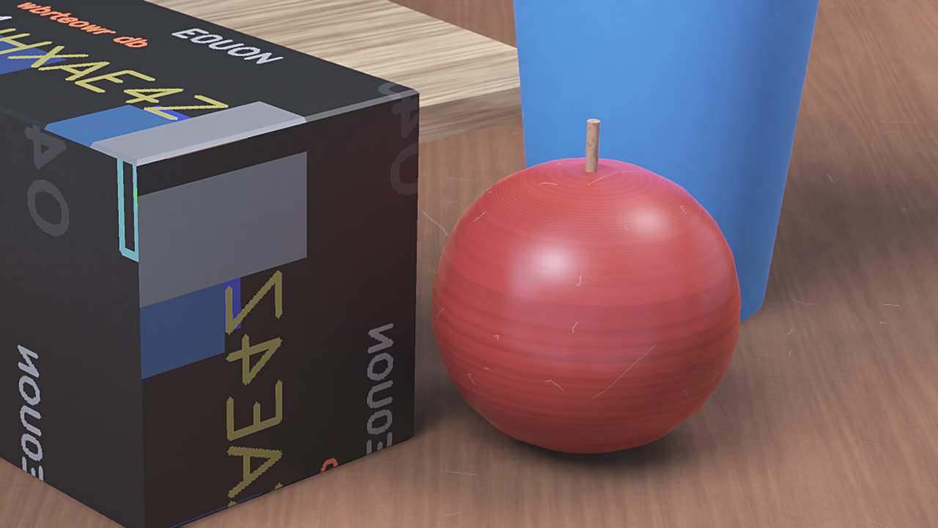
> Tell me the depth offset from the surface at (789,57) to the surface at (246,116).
-8.4 cm.
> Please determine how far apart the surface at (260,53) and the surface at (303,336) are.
6.1 cm.
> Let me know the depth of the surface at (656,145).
54.5 cm.
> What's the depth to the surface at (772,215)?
56.8 cm.
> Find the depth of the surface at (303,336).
47.9 cm.
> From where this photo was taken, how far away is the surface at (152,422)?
45.8 cm.
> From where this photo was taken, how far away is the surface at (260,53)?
50.3 cm.
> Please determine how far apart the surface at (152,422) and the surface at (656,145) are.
14.2 cm.
